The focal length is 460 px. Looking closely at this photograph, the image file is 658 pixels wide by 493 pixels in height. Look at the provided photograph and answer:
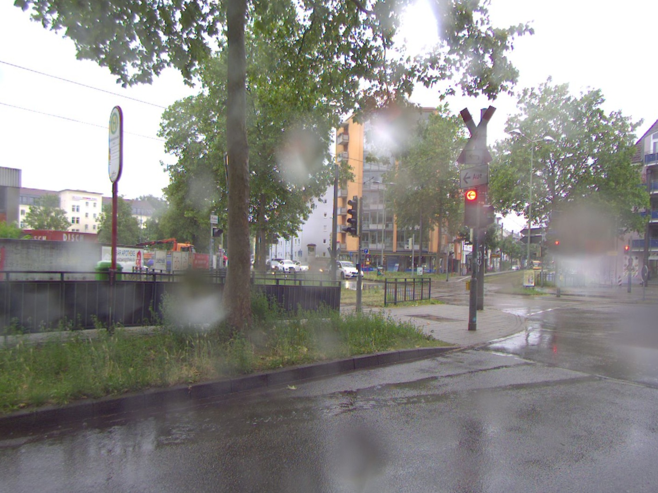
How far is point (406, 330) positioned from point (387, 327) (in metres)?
0.40

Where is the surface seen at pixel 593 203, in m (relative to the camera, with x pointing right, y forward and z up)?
(19.09, 35.09, 2.97)

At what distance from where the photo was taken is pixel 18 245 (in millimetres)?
15612

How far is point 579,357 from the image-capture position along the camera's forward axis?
297 inches

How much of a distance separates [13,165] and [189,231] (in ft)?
113

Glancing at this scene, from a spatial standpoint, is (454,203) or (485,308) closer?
(454,203)

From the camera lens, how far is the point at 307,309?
28.1ft

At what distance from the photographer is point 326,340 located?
298 inches

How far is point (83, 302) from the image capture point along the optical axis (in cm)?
673

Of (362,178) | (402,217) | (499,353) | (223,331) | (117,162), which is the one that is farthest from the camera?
(362,178)

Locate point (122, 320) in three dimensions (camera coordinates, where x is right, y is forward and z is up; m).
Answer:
(-3.36, 7.24, -1.15)

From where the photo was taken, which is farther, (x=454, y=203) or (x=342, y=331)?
(x=454, y=203)

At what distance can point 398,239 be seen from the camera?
67.8 meters

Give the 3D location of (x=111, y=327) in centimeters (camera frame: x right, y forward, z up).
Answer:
(-303, 621, -109)

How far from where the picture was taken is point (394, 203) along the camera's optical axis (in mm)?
57661

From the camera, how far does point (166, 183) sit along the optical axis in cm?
2813

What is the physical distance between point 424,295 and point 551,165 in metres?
30.3

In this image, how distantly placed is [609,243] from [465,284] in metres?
52.5

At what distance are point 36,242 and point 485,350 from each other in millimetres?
15881

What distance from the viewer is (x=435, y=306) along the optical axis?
51.9ft

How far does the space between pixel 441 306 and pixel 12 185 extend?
19.0m

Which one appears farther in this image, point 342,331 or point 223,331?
point 342,331

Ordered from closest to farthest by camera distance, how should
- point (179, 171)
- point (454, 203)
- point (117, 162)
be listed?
1. point (117, 162)
2. point (454, 203)
3. point (179, 171)
